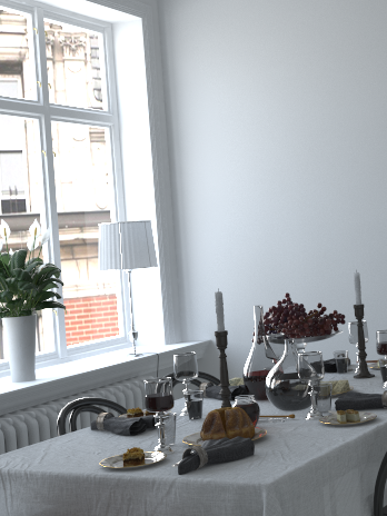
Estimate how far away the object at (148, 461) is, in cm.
274.4
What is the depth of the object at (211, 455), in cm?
267.4
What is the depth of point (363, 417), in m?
3.11
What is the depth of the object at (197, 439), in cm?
295.9
